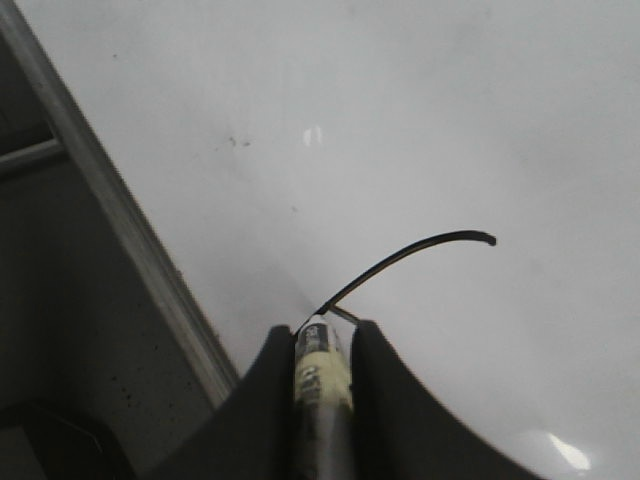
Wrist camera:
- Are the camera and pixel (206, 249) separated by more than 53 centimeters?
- No.
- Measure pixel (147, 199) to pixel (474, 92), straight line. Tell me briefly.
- Around 16.4 centimeters, point to point.
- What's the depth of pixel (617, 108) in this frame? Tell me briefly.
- That's 16.7 centimeters.
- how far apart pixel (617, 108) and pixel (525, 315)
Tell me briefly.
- ~7.7 centimeters
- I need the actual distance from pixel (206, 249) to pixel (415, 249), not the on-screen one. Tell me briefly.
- roughly 10.2 centimeters
